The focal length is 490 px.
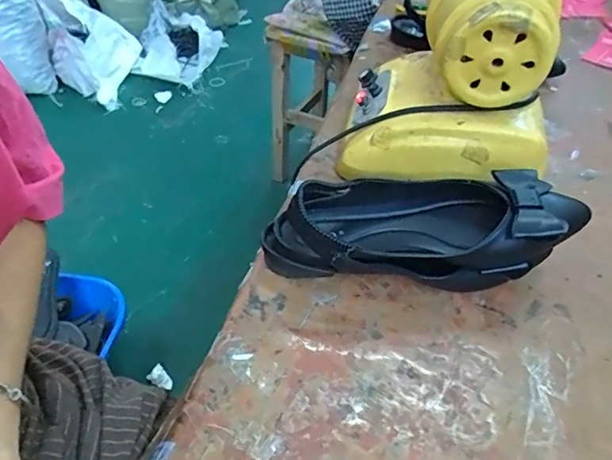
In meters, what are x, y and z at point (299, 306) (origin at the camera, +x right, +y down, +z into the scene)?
(-0.006, 0.067, 0.432)

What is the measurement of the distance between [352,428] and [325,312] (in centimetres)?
10.3

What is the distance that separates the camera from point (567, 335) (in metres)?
0.413

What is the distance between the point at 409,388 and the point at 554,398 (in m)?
0.108

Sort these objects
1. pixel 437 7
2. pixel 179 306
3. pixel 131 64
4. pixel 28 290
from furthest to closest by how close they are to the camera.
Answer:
1. pixel 131 64
2. pixel 179 306
3. pixel 437 7
4. pixel 28 290

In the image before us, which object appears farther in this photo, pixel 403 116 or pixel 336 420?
pixel 403 116

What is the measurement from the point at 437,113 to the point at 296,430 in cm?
32.0

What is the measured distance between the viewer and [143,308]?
1276mm

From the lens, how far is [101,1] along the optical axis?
223.6cm

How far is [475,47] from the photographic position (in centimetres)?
43.8

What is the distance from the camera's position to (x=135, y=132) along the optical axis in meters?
1.928

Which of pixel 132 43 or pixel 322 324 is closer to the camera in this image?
pixel 322 324

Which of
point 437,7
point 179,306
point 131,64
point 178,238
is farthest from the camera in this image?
point 131,64

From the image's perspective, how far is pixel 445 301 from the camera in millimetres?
435

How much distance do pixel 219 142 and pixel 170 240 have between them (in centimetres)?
53.5

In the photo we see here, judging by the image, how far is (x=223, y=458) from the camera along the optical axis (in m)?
0.341

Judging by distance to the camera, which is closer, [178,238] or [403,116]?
[403,116]

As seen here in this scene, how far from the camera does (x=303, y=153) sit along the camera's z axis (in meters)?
1.744

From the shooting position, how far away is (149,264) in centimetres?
137.6

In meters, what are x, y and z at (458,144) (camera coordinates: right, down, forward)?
(0.150, -0.084, 0.485)

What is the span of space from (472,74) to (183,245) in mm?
1130

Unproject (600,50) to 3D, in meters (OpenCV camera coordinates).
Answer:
(0.452, -0.275, 0.755)

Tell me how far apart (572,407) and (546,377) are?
27mm
